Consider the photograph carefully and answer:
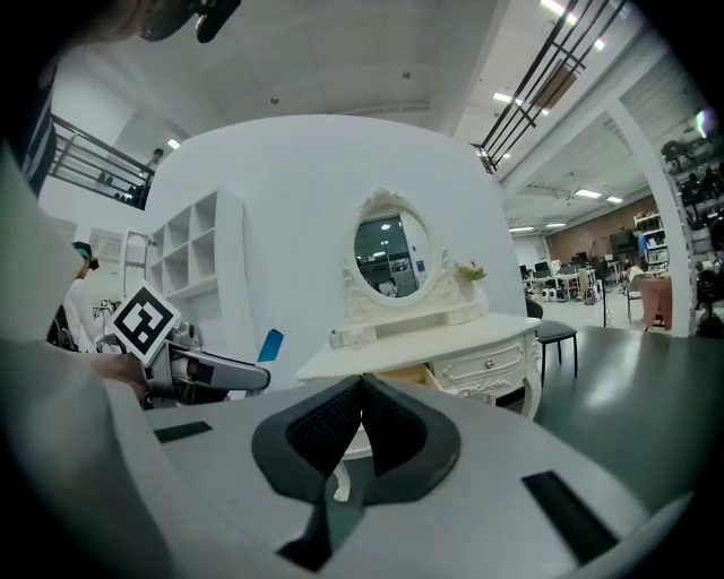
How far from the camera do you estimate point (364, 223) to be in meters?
0.993

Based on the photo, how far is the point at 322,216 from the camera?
994 millimetres

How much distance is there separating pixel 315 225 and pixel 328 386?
1054 mm

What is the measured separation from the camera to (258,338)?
1.008m

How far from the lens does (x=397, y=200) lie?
93.4cm

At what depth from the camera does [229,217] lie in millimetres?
916

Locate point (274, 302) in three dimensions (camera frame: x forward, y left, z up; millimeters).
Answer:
(1006, 559, -76)

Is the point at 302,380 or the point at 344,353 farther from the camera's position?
the point at 344,353

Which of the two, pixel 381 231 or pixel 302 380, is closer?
pixel 302 380

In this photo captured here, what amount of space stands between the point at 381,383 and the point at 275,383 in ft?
4.003

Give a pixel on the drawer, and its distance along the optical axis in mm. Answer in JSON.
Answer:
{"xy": [404, 374], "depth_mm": 578}

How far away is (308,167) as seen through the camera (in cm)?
102.1

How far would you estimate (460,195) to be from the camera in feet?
3.099

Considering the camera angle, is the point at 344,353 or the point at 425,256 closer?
the point at 344,353

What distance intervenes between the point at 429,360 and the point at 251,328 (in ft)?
3.492

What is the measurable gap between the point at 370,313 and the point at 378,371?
0.437 m

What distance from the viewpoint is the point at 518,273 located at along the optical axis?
2.984 ft

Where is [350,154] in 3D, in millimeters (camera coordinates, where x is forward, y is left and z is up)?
(1002, 89, 949)
